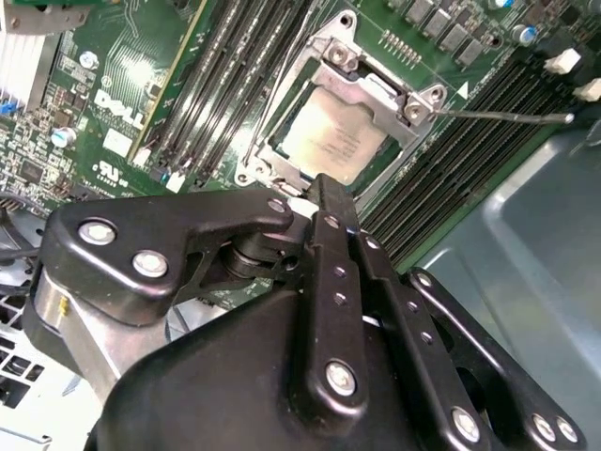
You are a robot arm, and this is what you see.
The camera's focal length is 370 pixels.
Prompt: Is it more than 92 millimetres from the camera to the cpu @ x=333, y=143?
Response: yep

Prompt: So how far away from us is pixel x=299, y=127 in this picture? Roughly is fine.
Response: 18 centimetres

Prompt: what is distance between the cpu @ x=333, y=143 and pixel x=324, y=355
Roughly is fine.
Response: 14 centimetres

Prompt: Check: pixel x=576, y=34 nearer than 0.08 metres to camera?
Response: nope

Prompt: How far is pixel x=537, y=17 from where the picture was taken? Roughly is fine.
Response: 16 centimetres

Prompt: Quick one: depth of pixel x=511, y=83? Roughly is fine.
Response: 18 centimetres

